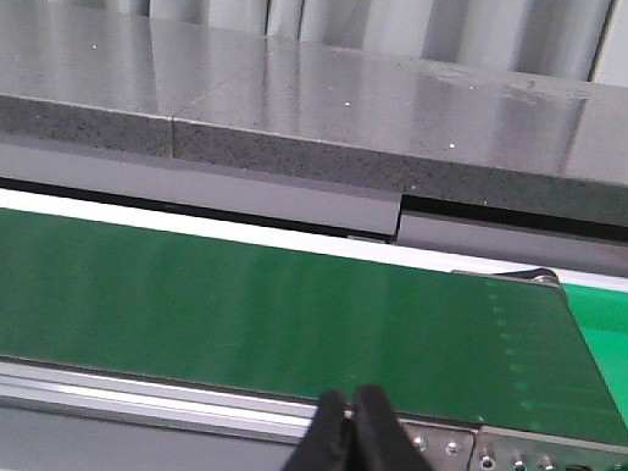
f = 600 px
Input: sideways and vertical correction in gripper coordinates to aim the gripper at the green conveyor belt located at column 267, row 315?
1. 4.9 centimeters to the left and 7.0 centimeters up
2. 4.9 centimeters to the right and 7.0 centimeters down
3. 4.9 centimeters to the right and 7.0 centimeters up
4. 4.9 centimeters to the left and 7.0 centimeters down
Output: 4.
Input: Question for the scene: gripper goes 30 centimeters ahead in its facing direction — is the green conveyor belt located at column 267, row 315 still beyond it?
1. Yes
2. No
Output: 2.
